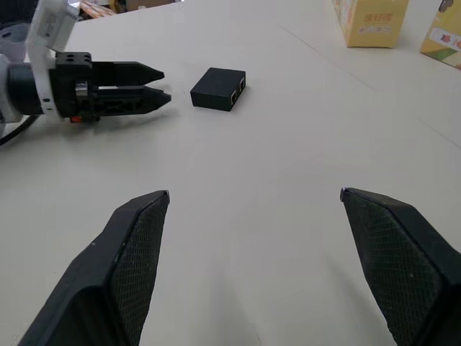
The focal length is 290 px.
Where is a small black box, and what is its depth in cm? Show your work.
Location: (218, 90)
Edges: (195, 85), (241, 92)
Size in the image = √((241 - 195)² + (92 - 85)²) = 47 px
Real size ≈ 5.0 cm
Depth = focal length × real size / size in the image = 290 × 5.0 / 47 = 30.9 cm
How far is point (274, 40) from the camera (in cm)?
41.7
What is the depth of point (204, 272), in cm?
17.7
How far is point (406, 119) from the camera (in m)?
0.271
